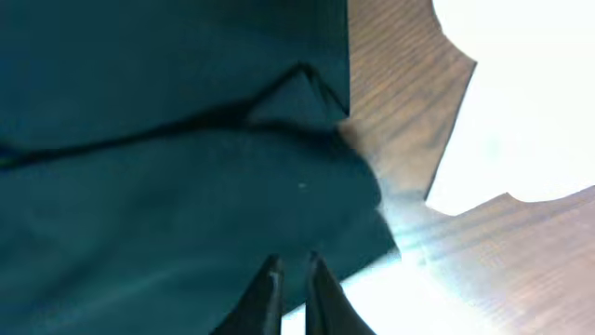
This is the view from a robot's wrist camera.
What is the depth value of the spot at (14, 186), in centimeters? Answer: Close to 24.3 centimeters.
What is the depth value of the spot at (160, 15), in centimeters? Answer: Close to 21.6 centimeters.
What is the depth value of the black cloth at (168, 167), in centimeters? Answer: Close to 23.8 centimeters.
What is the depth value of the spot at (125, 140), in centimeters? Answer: Close to 23.6 centimeters.
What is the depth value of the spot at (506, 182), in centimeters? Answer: Close to 22.7 centimeters.
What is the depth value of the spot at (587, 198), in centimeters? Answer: Close to 23.0 centimeters.
